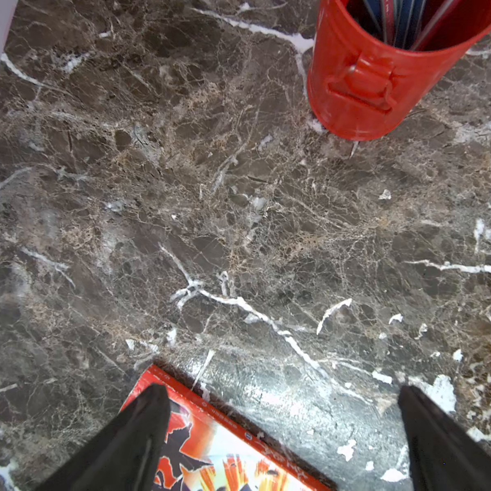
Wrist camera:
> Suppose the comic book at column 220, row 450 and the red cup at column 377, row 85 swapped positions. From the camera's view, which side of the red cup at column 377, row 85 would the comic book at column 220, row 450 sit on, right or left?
Right.
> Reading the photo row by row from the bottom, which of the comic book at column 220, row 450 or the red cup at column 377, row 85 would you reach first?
The comic book.
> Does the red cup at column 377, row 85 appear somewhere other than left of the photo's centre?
Yes.
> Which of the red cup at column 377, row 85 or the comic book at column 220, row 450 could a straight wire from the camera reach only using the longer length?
The comic book.
